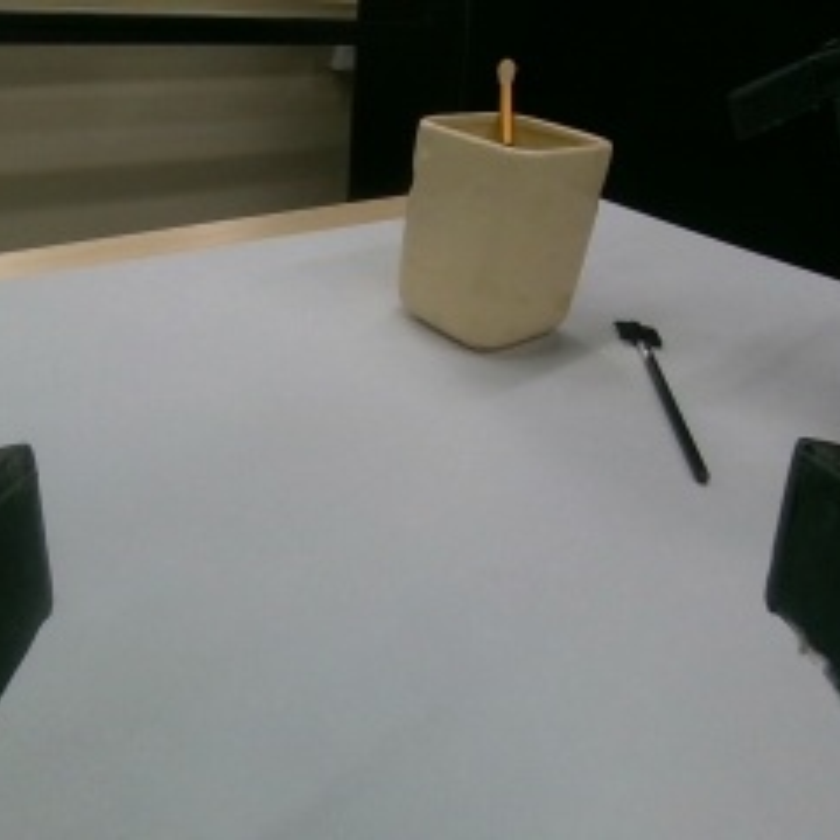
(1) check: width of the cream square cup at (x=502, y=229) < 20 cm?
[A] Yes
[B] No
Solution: [A]
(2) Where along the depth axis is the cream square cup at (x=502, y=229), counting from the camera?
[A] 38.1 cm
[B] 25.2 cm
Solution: [A]
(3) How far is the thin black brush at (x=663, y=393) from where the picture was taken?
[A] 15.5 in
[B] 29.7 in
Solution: [A]
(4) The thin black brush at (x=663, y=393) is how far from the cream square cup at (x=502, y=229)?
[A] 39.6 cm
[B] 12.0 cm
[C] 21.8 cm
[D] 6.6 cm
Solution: [B]
